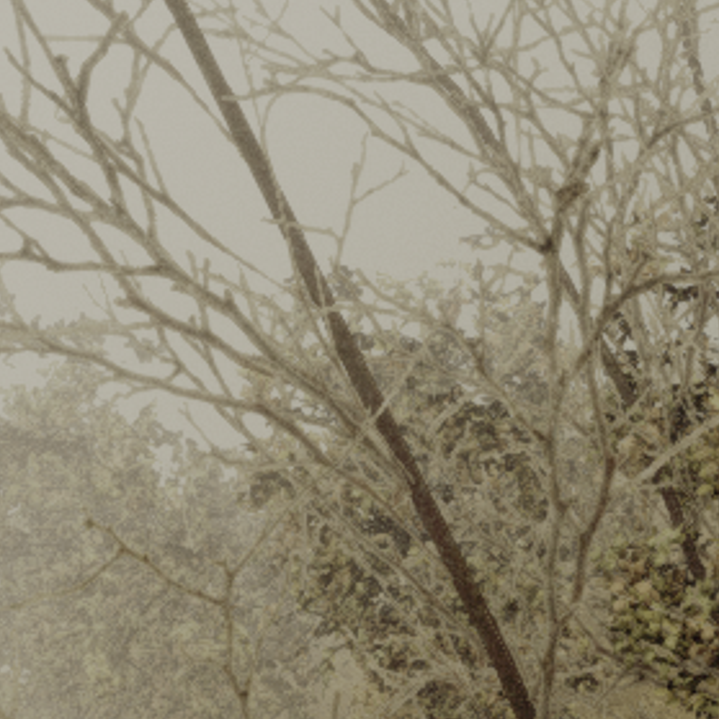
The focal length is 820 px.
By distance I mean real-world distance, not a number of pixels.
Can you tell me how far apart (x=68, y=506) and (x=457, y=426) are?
6249mm

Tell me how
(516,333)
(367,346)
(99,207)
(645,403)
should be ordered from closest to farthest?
(99,207)
(645,403)
(367,346)
(516,333)

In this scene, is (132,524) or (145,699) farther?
(132,524)

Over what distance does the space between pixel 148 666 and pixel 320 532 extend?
541cm

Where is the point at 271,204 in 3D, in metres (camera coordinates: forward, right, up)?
(3.78, -0.38, 0.70)

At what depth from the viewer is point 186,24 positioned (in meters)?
3.73

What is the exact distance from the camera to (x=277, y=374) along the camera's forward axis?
379 cm

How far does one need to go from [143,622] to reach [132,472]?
216 cm

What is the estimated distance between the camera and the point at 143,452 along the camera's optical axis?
33.5 feet

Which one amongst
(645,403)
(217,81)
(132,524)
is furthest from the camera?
(132,524)

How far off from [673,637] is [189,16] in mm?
3672

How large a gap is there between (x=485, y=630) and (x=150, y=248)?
7.25 feet

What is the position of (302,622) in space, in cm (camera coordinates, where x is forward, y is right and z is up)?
(1111, -71, -353)

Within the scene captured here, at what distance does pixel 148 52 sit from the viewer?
3.95 meters

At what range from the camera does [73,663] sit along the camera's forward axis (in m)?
10.1

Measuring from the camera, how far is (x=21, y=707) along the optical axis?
11586 mm

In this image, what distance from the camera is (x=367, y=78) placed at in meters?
4.05

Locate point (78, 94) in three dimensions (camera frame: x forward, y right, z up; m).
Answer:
(3.20, -1.04, 0.99)

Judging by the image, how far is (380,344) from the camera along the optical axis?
6344 mm

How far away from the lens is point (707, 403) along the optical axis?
3.95 meters

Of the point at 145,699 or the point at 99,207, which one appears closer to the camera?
the point at 99,207

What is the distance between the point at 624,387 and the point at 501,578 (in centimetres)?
249
